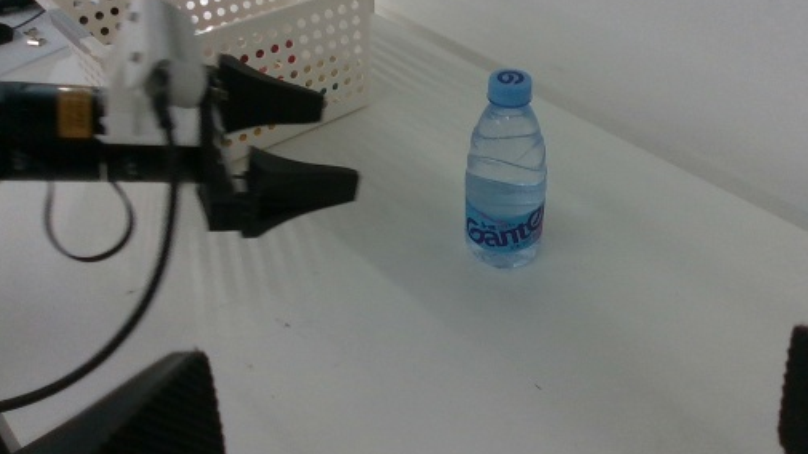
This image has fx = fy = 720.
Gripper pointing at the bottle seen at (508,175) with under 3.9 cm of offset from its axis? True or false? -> False.
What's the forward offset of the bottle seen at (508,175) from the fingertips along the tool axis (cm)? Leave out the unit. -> 41.9
